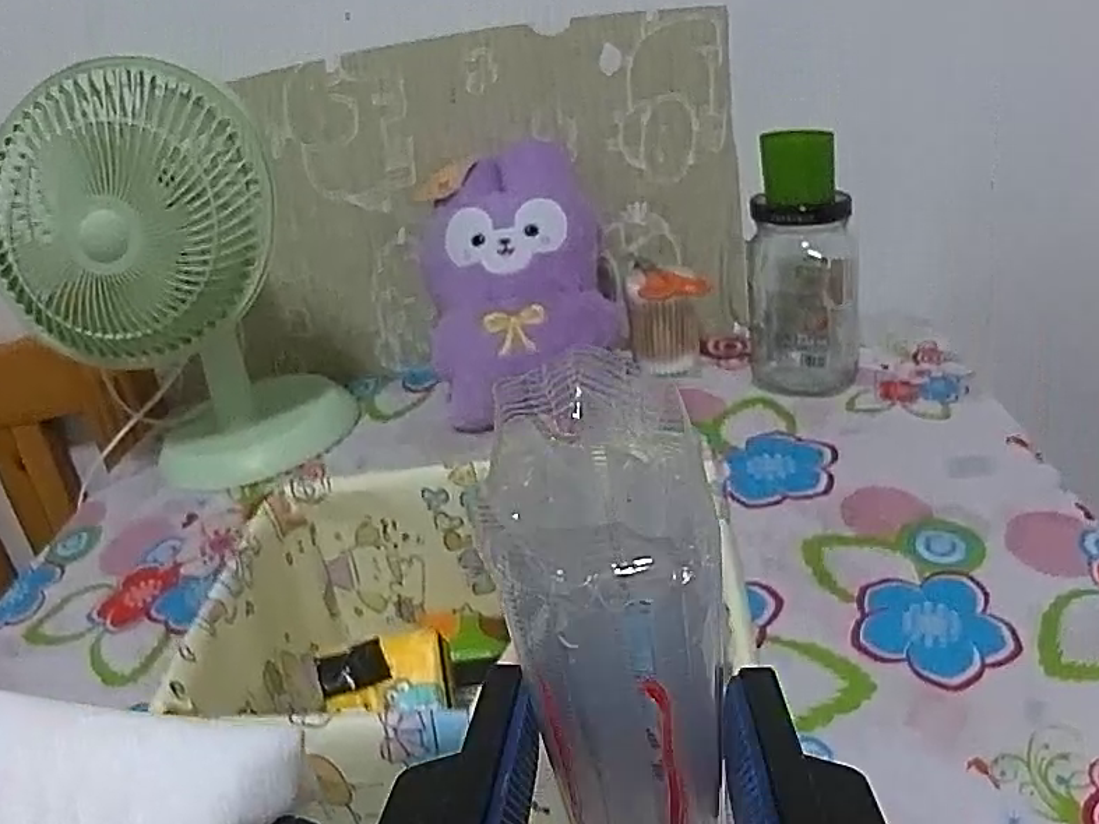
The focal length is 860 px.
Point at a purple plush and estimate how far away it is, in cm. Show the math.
Pixel: (513, 240)
Opposite edges: (433, 301), (598, 262)
Size in pixels = sqrt((598 - 433)^2 + (301 - 262)^2) = 170 px
Actual size: about 12.4 cm
Distance from the camera = focal length * actual size / size in pixels = 860 * 12.4 / 170 = 62.7 cm
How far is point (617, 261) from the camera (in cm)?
70.9
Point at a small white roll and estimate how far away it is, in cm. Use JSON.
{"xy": [63, 802], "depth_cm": 10.2}
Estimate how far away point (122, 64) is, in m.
0.414
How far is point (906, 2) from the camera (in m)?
0.603
